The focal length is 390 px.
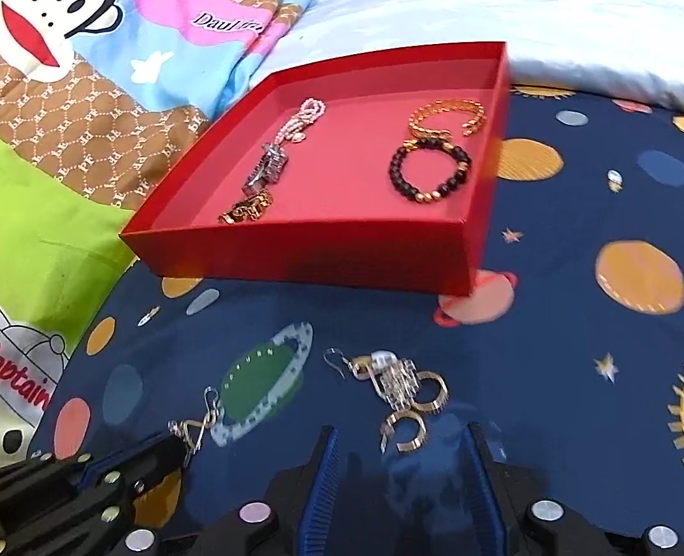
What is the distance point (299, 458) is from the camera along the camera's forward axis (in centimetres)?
16.0

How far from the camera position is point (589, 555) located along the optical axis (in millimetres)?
49

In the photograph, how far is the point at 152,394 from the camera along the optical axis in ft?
0.698

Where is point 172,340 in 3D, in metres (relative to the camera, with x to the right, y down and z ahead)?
(-0.109, 0.036, 0.234)

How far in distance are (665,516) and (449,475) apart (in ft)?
0.299

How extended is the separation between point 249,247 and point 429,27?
33.7 cm

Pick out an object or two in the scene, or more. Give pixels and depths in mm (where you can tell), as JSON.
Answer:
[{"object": "gold bracelet", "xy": [451, 112]}, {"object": "red tray", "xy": [310, 259], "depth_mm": 199}, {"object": "pale blue quilt", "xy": [623, 20]}, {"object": "pink-and-silver necklace", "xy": [277, 153]}, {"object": "dark bead bracelet", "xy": [431, 173]}, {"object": "silver dangle earring", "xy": [199, 429], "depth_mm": 186}]

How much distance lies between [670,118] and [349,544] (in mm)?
379

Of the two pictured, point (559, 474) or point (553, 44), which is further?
point (553, 44)

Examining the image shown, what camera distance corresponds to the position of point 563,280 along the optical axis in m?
0.169

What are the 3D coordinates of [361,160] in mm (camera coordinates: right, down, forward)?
(12, -88, 288)

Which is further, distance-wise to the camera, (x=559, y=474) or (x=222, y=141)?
(x=222, y=141)

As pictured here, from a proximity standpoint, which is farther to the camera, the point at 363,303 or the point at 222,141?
the point at 222,141

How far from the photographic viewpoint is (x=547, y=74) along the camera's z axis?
10.92 inches

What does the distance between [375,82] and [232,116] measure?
13.7 cm

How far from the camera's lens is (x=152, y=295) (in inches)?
10.88

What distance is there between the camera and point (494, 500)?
0.243 feet

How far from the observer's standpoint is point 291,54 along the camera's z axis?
16.66 inches
